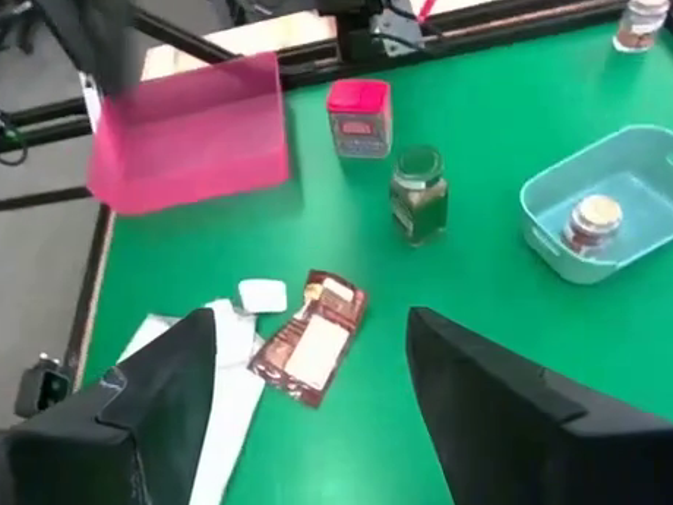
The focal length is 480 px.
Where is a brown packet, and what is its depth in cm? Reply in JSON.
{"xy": [297, 359], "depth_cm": 45.8}
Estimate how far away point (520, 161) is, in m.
0.527
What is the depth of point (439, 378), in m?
0.090
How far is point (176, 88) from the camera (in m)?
0.661
